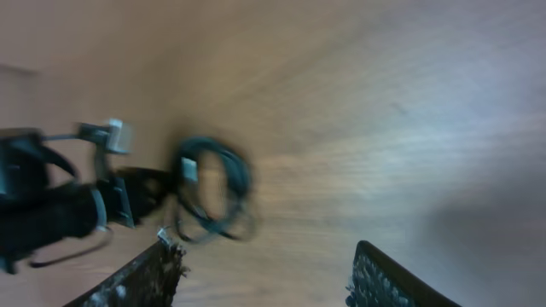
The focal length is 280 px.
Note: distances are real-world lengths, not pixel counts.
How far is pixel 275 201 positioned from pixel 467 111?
0.208m

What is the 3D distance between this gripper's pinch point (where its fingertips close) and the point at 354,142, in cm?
20.6

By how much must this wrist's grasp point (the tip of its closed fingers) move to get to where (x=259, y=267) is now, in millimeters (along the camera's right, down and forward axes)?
(-13, 107, 246)

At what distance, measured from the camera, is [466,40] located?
22.7cm

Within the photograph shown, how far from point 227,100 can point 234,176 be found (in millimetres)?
101

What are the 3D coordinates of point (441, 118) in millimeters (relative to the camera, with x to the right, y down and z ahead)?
(147, -29, 237)

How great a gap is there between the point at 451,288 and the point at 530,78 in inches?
7.03

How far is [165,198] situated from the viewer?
0.400m

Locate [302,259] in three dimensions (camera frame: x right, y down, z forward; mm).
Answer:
(36, 121, 310)

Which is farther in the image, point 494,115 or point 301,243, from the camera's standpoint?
point 301,243

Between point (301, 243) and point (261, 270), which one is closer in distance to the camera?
point (301, 243)

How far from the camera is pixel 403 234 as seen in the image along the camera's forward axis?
0.254 metres

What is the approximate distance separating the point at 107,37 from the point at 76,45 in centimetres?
13.6

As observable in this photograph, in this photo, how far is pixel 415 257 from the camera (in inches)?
9.79

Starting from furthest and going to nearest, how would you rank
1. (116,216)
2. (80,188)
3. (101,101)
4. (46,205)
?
(101,101)
(116,216)
(80,188)
(46,205)

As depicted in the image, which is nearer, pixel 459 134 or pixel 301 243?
pixel 459 134

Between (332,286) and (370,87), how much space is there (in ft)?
0.684

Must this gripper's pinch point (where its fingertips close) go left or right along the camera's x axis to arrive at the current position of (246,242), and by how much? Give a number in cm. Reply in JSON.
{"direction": "left", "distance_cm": 3.0}

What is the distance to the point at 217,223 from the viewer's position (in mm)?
379

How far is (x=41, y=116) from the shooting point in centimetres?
71.0

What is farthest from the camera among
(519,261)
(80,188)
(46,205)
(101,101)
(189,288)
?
(101,101)

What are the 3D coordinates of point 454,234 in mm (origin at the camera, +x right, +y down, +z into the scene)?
(156, 69, 233)

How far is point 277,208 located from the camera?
12.87 inches

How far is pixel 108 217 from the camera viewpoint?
0.325 metres

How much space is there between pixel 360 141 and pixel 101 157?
303mm

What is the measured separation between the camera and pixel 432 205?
24.1 centimetres

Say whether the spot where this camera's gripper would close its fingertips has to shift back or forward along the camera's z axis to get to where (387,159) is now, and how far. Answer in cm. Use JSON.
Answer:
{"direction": "forward", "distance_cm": 16.6}
